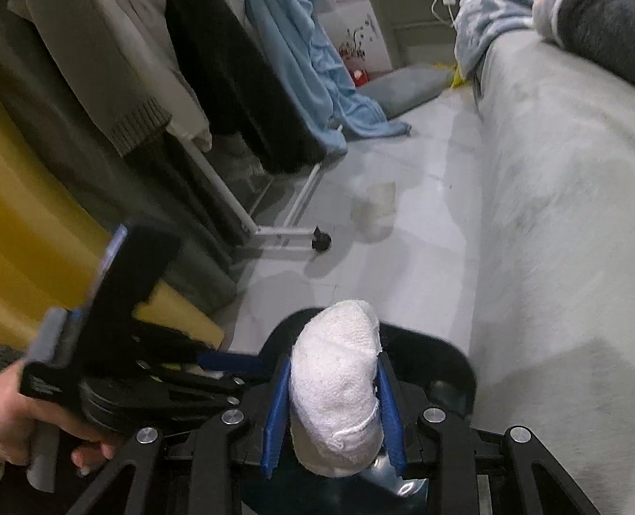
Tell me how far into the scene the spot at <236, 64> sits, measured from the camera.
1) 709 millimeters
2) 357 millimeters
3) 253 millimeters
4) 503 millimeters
2
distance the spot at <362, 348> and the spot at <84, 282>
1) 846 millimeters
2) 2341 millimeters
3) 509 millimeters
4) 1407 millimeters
3
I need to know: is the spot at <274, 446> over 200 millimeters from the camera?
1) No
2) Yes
1
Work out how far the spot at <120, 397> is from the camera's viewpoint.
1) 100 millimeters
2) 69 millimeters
1
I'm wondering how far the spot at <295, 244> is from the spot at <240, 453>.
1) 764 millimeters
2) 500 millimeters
1
